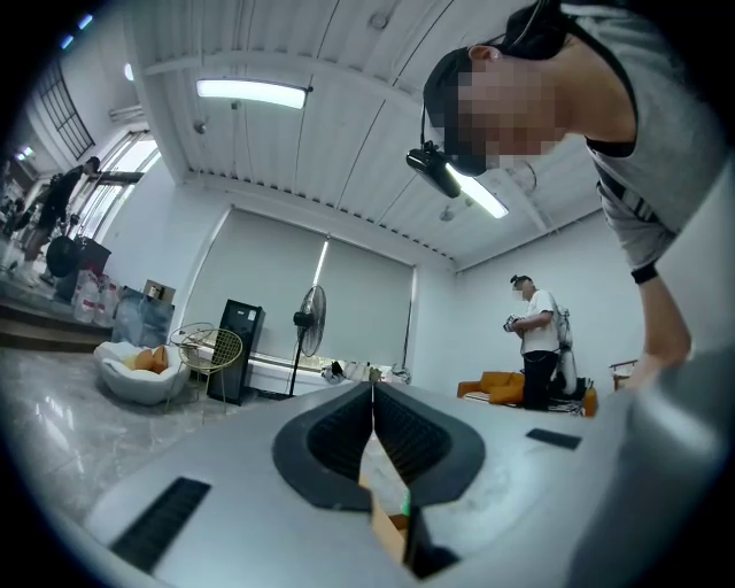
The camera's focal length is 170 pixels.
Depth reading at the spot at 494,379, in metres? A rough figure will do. 2.0 m.
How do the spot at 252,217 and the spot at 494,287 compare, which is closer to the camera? The spot at 252,217 is nearer.
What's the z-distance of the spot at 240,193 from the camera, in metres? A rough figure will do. The camera is 2.1 m from the spot at 240,193.
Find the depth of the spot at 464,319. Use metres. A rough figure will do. The depth is 3.1 m.
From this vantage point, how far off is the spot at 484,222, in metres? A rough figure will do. Estimated at 2.3 m.
